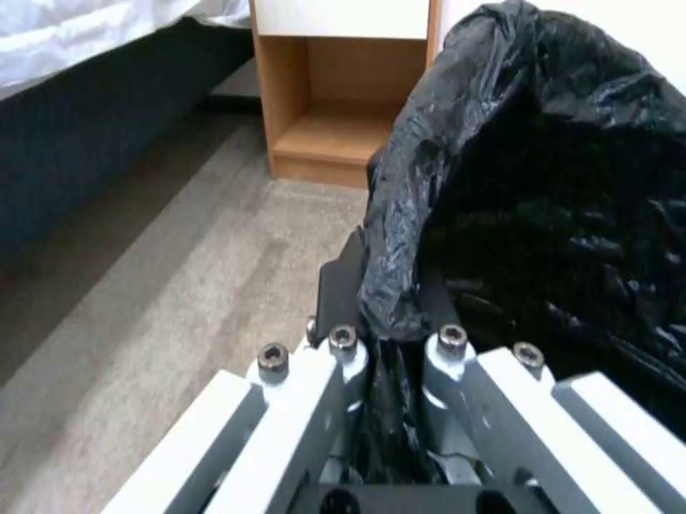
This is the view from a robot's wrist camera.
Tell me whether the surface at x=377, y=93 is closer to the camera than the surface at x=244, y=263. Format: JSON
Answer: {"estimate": false}
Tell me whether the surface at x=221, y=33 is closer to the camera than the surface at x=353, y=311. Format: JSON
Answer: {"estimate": false}
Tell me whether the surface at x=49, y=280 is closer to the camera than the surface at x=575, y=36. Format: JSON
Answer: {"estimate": false}
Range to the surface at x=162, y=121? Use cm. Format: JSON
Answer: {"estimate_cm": 68.3}
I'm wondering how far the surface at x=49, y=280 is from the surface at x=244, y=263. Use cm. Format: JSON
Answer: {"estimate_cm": 40.4}
